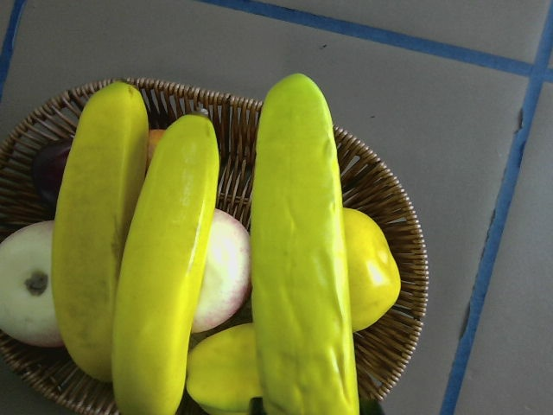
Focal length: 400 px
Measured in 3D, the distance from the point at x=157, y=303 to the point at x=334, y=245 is 10.3 cm.
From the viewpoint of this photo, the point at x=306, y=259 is 13.1 cm away.
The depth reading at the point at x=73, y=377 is 27.9 cm.
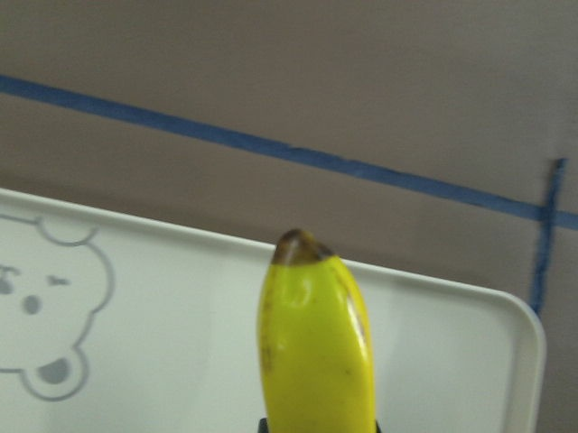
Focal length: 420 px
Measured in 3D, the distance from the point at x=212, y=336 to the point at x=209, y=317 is 1.1 cm.
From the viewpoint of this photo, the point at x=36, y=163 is 23.5 cm away.
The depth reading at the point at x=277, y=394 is 10.7 cm.
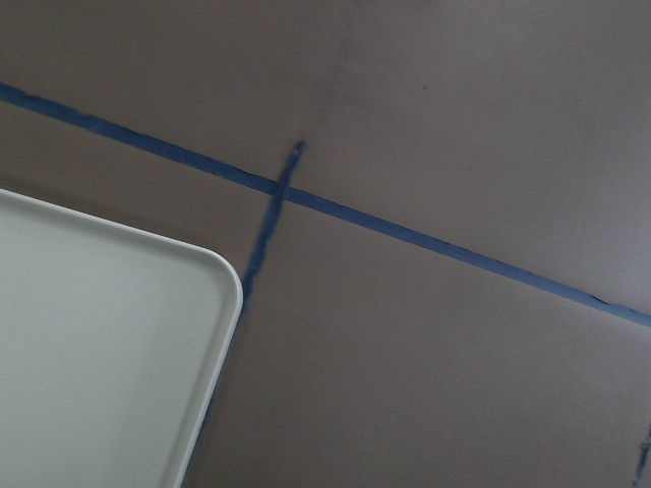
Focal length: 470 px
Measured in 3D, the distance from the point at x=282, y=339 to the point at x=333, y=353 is 4.0 cm.
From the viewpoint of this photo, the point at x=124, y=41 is 30.0 cm away.
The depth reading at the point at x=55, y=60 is 29.0 cm.
